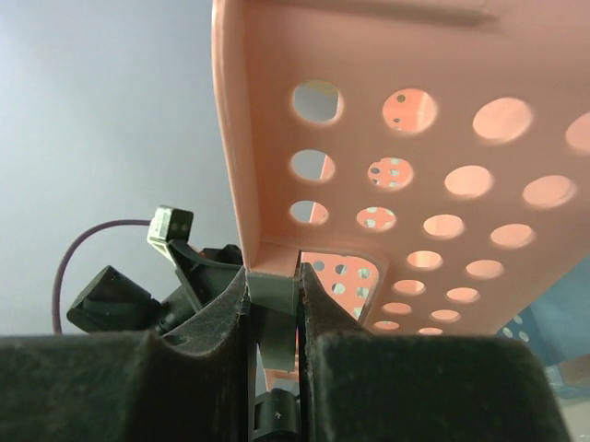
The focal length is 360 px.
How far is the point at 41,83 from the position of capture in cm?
59.8

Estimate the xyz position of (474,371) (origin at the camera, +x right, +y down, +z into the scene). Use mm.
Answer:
(16, 13, 32)

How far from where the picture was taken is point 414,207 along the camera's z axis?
10.3 centimetres

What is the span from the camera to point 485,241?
116 millimetres

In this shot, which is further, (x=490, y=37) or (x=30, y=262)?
(x=30, y=262)

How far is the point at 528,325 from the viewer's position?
308mm

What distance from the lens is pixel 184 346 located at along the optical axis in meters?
0.068

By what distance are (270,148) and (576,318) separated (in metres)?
0.299

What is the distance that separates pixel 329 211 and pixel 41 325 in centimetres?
82.9

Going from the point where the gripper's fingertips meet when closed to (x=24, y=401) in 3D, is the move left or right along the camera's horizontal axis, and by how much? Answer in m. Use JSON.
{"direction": "left", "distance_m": 0.018}

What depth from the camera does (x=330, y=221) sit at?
4.40 inches

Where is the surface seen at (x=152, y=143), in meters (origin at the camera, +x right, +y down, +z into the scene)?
(-0.266, -0.147, 0.658)

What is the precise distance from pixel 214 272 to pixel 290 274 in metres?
0.264

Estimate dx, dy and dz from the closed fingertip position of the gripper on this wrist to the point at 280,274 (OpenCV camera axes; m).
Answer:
(0.001, -0.004, -0.039)

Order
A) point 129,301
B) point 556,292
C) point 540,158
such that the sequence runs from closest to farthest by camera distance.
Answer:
point 540,158 → point 556,292 → point 129,301

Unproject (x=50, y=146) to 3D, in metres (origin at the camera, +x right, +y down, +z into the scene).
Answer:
(-0.435, -0.135, 0.627)

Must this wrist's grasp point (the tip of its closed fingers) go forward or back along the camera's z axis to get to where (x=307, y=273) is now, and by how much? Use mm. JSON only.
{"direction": "back", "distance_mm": 23}

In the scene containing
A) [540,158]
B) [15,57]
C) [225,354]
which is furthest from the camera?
[15,57]

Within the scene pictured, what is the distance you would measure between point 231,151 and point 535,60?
0.065 metres

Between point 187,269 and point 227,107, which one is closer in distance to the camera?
point 227,107

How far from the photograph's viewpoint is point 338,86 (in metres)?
0.078

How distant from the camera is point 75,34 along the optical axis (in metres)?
0.588

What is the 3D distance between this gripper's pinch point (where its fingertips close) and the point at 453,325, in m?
0.084

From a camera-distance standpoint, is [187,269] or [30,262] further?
[30,262]

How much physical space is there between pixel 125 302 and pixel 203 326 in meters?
0.350

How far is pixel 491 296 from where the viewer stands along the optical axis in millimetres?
143

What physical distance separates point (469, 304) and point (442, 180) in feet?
0.257
